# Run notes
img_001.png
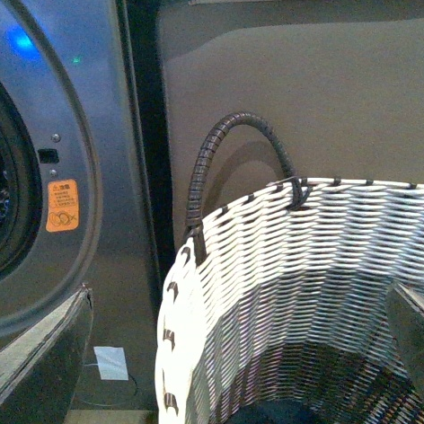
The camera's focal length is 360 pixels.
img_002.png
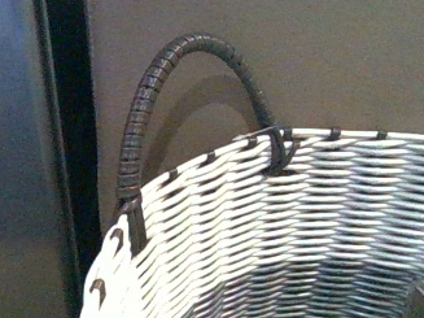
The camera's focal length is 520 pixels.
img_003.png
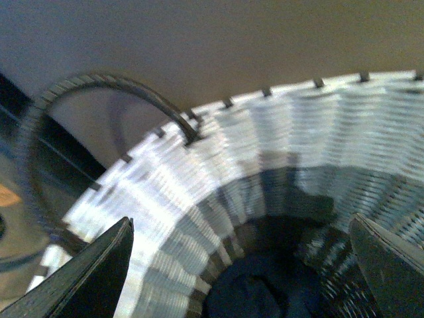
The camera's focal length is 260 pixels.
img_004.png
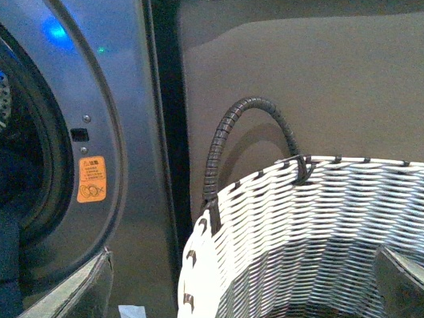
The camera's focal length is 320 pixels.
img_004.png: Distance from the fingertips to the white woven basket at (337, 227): 34.7 centimeters.
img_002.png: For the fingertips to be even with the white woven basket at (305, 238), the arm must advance 25.5 centimeters.
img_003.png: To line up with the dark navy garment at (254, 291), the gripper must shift right.
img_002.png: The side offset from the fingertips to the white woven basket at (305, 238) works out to 12.4 centimeters to the right.
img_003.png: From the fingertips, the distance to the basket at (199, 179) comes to 19.4 centimeters.
